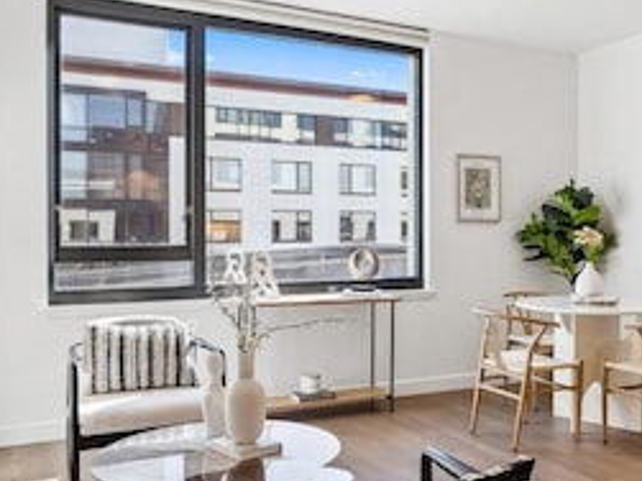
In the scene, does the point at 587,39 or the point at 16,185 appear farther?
the point at 587,39

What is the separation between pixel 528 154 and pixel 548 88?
600 millimetres

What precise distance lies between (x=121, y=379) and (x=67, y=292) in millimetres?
1148

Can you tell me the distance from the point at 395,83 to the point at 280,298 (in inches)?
75.5

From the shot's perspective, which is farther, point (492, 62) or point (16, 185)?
point (492, 62)

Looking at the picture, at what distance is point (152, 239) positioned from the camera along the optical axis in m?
4.81

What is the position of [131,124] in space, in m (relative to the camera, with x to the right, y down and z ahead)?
(-1.13, -0.72, 4.78)

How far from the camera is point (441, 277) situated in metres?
5.50

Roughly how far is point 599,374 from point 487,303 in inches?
60.3

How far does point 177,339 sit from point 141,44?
6.68 feet

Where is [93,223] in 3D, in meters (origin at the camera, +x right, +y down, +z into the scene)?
(-1.33, -0.10, 4.70)

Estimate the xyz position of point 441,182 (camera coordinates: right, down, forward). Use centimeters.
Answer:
(94, -44, 549)

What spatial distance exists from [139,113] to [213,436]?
265 cm

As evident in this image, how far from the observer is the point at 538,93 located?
19.0ft

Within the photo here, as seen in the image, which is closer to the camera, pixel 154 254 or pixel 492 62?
pixel 154 254

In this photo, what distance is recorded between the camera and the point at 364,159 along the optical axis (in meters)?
5.48

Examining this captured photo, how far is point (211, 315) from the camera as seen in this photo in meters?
4.82

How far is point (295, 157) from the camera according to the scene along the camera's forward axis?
5.24 m

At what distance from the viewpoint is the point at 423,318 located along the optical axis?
5.45 metres

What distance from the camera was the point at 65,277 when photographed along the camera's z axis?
4.65 meters

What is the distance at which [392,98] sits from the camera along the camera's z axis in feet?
18.3
